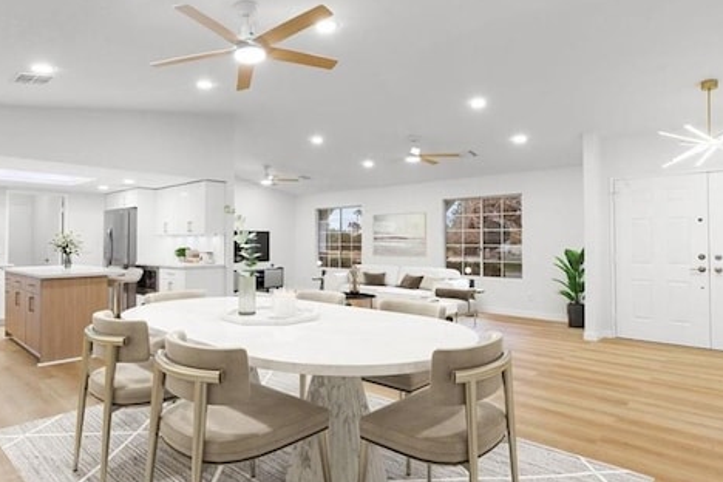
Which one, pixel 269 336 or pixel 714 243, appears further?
pixel 714 243

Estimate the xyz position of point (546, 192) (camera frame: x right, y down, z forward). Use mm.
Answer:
(2931, -784, 7924)

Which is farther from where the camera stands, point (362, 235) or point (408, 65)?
point (362, 235)

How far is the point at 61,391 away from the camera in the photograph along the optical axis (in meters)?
3.66

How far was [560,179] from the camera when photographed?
7.79m

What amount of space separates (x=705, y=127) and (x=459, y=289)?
3.48m

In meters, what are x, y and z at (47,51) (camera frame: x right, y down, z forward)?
(-2.26, -1.36, 3.24)

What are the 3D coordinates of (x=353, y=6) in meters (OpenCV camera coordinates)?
(-0.06, -1.50, 3.04)

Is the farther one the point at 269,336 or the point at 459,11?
the point at 459,11

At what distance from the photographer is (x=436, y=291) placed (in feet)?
23.9

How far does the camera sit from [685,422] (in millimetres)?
3471

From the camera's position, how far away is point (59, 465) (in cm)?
246

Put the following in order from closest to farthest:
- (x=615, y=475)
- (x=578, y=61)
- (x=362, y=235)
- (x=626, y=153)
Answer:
1. (x=615, y=475)
2. (x=578, y=61)
3. (x=626, y=153)
4. (x=362, y=235)

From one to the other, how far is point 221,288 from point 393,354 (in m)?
4.63

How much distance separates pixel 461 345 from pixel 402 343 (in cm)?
25

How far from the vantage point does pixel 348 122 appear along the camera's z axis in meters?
6.19

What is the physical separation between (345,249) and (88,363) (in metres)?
8.43

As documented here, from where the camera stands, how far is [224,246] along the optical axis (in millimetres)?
6141

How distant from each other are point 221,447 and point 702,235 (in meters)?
6.10

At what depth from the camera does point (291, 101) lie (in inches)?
208

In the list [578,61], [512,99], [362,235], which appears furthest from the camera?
[362,235]

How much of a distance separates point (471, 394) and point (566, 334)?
5.39 meters

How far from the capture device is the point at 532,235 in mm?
8079
